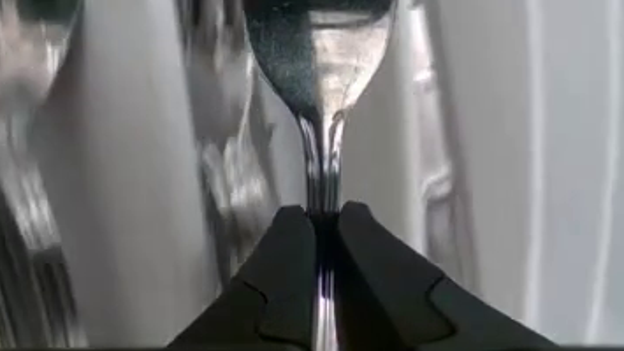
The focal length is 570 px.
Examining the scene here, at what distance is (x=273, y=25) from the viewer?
93 mm

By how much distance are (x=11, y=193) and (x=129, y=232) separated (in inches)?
0.89

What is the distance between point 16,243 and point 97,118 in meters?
0.027

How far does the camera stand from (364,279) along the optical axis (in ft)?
0.248

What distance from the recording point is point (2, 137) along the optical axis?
9.5 centimetres

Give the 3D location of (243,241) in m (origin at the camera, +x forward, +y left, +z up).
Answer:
(0.132, 0.016, -0.015)

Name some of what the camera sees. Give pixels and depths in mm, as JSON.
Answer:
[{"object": "fork", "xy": [315, 44], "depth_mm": 94}]

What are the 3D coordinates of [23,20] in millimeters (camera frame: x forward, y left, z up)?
(85, 46, 25)

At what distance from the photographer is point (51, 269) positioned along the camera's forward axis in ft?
0.343

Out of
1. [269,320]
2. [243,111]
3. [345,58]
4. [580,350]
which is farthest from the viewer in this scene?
[243,111]

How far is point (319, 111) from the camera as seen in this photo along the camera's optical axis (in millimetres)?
96

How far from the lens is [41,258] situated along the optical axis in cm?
10.3

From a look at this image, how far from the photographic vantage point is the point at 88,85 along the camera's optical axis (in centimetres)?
9.9

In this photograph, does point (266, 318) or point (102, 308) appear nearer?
point (266, 318)

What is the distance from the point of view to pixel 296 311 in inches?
2.59

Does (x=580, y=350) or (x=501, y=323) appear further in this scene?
(x=501, y=323)

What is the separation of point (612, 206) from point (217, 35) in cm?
19.4
